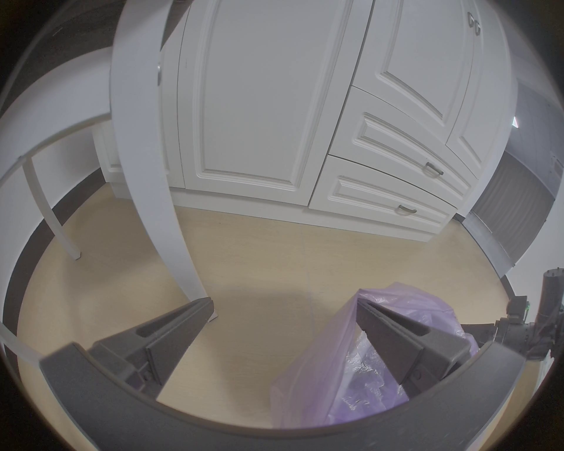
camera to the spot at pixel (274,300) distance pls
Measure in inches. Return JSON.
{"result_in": 13.1}
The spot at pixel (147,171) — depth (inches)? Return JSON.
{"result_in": 2.7}
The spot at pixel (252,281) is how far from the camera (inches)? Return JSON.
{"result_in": 14.1}
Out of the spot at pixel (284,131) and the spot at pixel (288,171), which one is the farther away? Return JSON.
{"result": "spot at pixel (288,171)"}
